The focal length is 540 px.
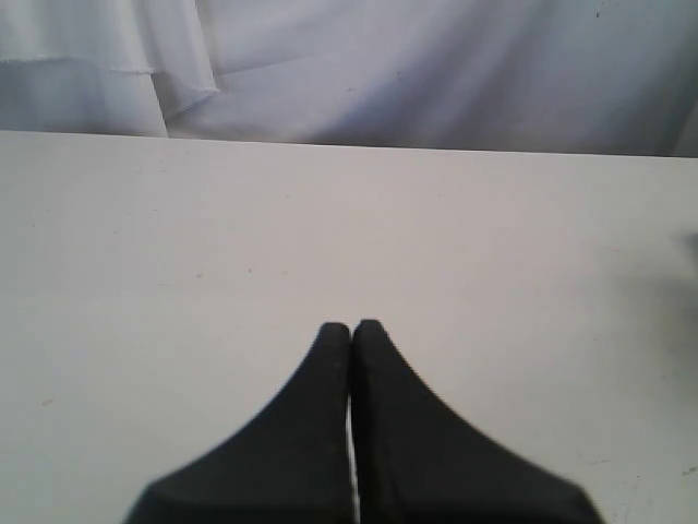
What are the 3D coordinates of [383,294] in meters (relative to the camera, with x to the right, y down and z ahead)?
(0.029, 0.046, 0.434)

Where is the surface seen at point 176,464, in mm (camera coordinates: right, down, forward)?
(-96, 126, 303)

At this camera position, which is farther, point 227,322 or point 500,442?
point 227,322

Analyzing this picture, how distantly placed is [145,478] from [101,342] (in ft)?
0.405

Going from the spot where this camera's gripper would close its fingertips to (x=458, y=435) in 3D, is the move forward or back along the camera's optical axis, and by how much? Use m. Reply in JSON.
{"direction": "back", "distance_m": 0.048}

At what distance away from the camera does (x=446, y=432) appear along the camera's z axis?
0.237 ft

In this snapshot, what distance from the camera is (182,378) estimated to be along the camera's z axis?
1.169 feet

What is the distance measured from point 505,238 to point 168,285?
306 millimetres

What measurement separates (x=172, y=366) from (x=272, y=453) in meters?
0.324

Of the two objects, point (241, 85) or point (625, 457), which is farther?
point (241, 85)

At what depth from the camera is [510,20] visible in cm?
76.1

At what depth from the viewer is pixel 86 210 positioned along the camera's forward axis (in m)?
0.544

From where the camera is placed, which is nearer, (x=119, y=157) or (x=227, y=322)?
(x=227, y=322)

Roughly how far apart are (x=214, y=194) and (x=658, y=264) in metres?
0.432

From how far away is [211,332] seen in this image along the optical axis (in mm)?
393

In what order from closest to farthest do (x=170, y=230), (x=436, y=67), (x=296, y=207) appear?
(x=170, y=230), (x=296, y=207), (x=436, y=67)

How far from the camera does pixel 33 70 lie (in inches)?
29.92

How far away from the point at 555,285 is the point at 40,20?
2.374 ft

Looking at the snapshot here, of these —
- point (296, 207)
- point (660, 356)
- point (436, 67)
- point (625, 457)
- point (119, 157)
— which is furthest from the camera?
point (436, 67)

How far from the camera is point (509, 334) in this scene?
396 millimetres

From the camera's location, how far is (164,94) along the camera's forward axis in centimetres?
82.4

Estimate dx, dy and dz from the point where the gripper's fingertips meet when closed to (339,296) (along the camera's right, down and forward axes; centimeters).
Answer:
(-0.8, 1.5, 31.1)

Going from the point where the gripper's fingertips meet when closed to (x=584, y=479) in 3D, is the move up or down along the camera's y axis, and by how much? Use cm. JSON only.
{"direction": "down", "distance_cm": 10.1}

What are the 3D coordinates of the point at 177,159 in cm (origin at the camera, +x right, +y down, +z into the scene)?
(-20.5, -9.4, 64.9)

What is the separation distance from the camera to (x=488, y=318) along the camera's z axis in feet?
1.348

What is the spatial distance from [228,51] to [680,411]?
704 mm

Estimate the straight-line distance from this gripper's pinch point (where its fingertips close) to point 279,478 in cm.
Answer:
6.2
